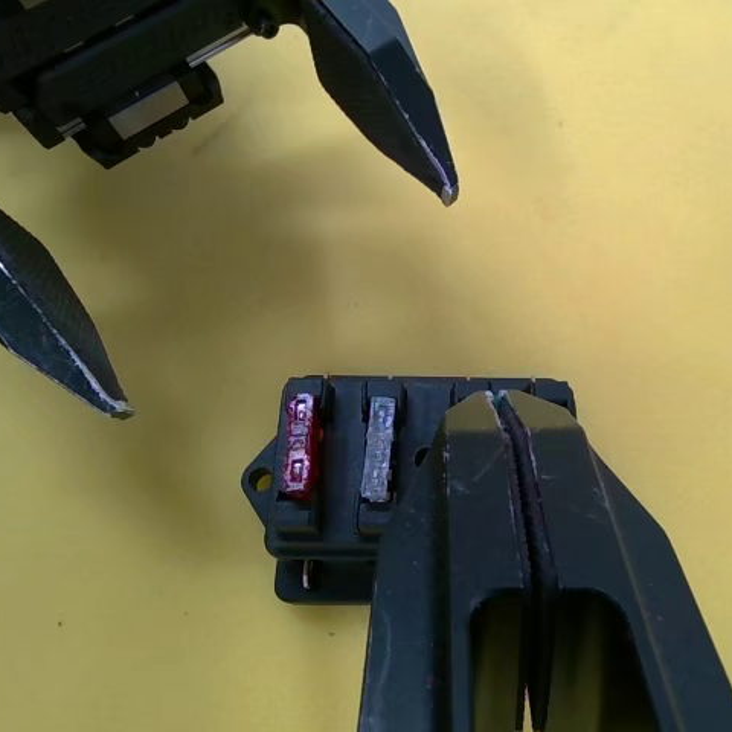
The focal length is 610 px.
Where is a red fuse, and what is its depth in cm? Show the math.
Location: (301, 465)
Edge pixels: (299, 499), (306, 394)
Size in pixels = √((306 − 299)² + (499 − 394)²) = 105 px
Actual size ≈ 2.1 cm
Distance from the camera = focal length × actual size / size in pixels = 610 × 2.1 / 105 = 12.2 cm
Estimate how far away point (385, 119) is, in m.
0.121
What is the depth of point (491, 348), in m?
0.155
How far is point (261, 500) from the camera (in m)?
0.127
